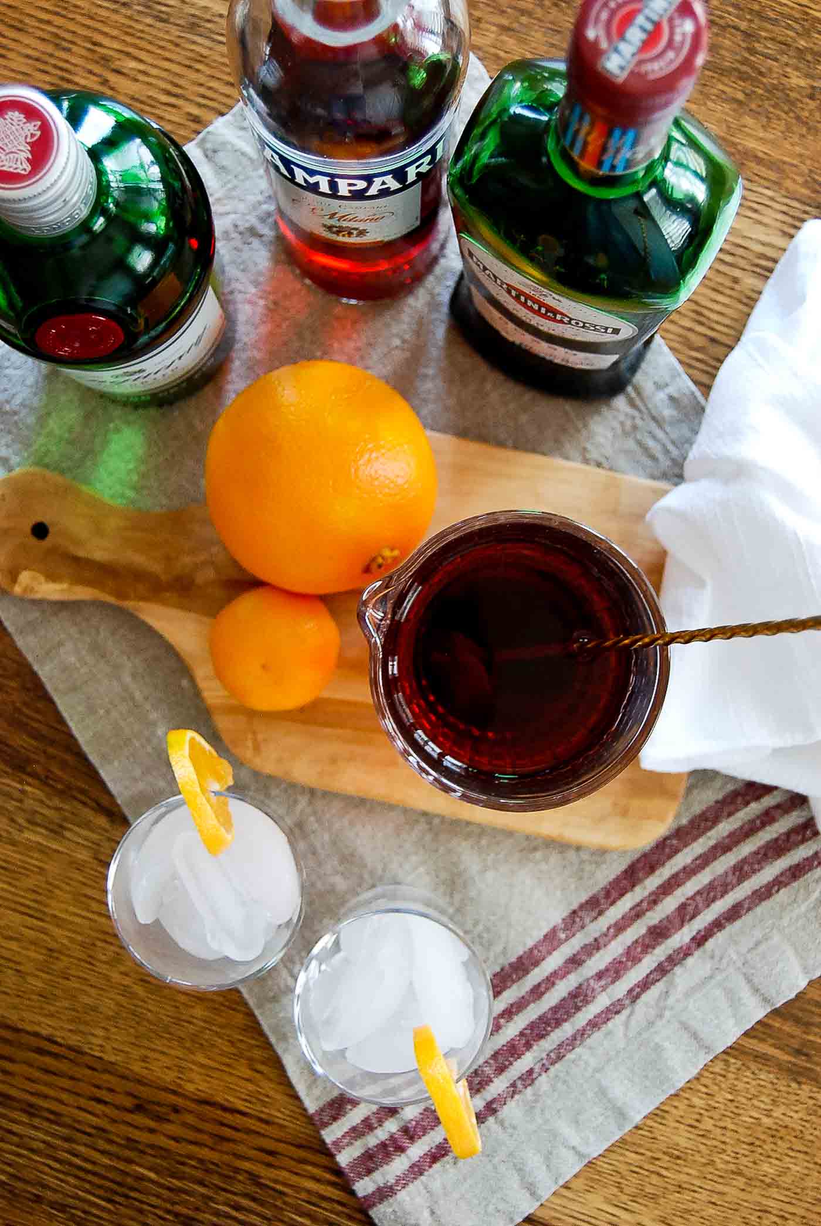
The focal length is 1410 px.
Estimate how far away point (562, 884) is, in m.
0.556
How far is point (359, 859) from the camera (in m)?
0.555
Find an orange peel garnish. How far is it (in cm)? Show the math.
Pixel: (447, 1095)
Edges: (418, 1026), (473, 1156)
Size in the image = √((473 - 418)² + (1156 - 1026)²) = 141 px
Physical size ≈ 4.7 cm
Distance = focal length · physical size / size in the image = 1410 · 4.7 / 141 = 47.0 cm
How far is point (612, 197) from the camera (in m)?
0.431
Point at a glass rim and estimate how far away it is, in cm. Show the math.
Pixel: (471, 786)
Edges: (412, 553), (618, 774)
Size in the image = √((618 - 412)² + (774 - 553)²) = 302 px
Physical size ≈ 10.3 cm
Distance = focal length · physical size / size in the image = 1410 · 10.3 / 302 = 48.1 cm
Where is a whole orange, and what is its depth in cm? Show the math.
Pixel: (319, 477)
Edges: (236, 398), (402, 558)
Size in the image = √((402 - 236)² + (558 - 398)²) = 231 px
Physical size ≈ 7.9 cm
Distance = focal length · physical size / size in the image = 1410 · 7.9 / 231 = 48.2 cm
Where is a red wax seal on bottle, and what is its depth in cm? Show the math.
Pixel: (78, 336)
Edges: (34, 338), (124, 335)
Size in the image = √((124 - 34)² + (338 - 335)²) = 90 px
Physical size ≈ 3.0 cm
Distance = focal length · physical size / size in the image = 1410 · 3.0 / 90 = 47.0 cm
